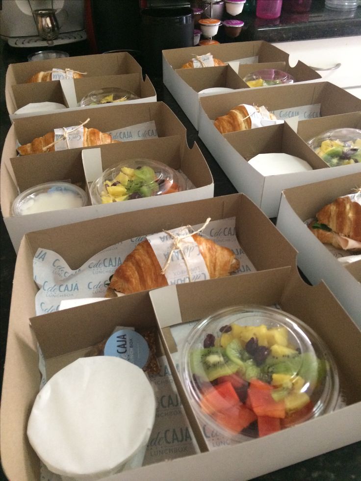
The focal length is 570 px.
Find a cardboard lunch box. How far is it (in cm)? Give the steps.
Location: (211, 80)
Opposite edges: (164, 82), (309, 67)
Span in the image = sqrt((309 - 164)^2 + (82 - 67)^2) = 146 px
Real span ≈ 24.1 cm
Distance from the camera = focal length * real span / span in the image = 570 * 24.1 / 146 = 94.1 cm
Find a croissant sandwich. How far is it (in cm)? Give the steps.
Location: (150, 268)
Opposite edges: (111, 278), (234, 254)
Span in the image = sqrt((234 - 111)^2 + (278 - 254)^2) = 125 px
Real span ≈ 12.9 cm
Distance from the camera = focal length * real span / span in the image = 570 * 12.9 / 125 = 58.8 cm
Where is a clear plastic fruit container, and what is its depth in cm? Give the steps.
Location: (257, 372)
Opposite edges: (182, 362), (338, 383)
Span in the image = sqrt((338 - 182)^2 + (383 - 362)^2) = 157 px
Real span ≈ 13.4 cm
Distance from the camera = focal length * real span / span in the image = 570 * 13.4 / 157 = 48.6 cm
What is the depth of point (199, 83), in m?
0.922
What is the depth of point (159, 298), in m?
0.525
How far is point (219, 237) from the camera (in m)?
0.642
